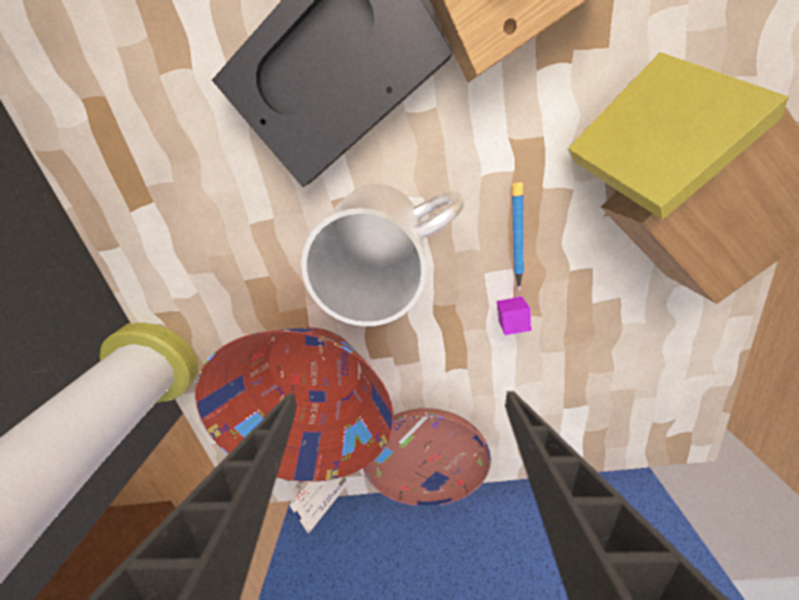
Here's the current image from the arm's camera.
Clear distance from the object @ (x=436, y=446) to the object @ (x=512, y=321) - 0.111 meters
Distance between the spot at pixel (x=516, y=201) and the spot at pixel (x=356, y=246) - 0.142 meters
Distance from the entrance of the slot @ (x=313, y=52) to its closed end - 0.009 meters
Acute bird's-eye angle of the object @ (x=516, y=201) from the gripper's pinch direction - 81°
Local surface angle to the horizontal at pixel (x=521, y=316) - 1°
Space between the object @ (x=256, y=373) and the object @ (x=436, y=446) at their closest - 0.027 meters
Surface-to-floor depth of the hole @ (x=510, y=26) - 0.007 meters
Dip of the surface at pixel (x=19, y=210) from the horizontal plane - 90°
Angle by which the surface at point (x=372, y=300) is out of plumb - 0°
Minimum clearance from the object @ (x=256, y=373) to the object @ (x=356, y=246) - 0.039 meters
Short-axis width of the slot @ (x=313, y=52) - 0.039 meters
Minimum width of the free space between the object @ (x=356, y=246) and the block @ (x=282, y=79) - 0.026 meters
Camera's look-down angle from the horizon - 64°
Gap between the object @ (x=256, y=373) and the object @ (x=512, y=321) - 0.120 meters
